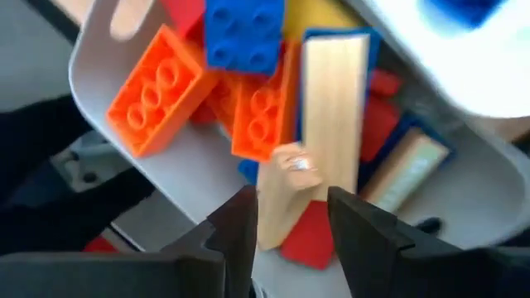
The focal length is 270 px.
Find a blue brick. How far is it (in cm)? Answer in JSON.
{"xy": [243, 21], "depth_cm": 10.8}
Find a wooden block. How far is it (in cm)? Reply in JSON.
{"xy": [335, 55], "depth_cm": 11.2}
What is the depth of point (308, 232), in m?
0.17
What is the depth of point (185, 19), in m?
0.14
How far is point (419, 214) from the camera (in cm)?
15.2
